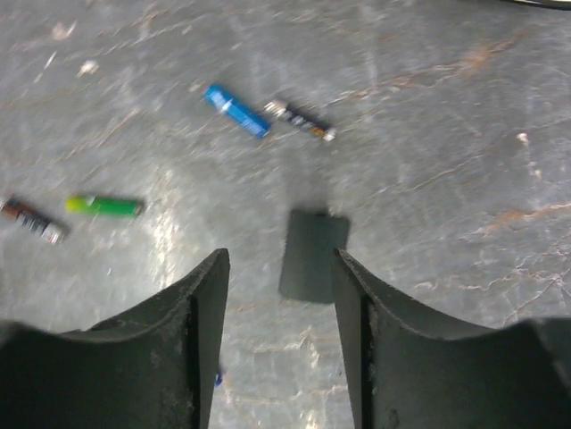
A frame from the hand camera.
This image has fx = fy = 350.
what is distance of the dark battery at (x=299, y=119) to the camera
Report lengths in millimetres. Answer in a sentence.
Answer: The distance from the camera to the dark battery at (x=299, y=119) is 202 millimetres.
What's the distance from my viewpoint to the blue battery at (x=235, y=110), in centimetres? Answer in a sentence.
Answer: The depth of the blue battery at (x=235, y=110) is 20.1 centimetres.
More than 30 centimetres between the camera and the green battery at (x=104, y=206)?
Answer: no
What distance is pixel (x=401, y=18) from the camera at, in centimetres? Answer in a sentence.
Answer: From where the picture was taken, pixel (x=401, y=18) is about 20.2 centimetres away.
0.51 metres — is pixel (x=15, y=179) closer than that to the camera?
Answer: yes
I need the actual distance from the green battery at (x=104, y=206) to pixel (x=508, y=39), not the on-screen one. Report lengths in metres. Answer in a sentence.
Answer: The Euclidean distance from the green battery at (x=104, y=206) to pixel (x=508, y=39) measures 0.260 metres.
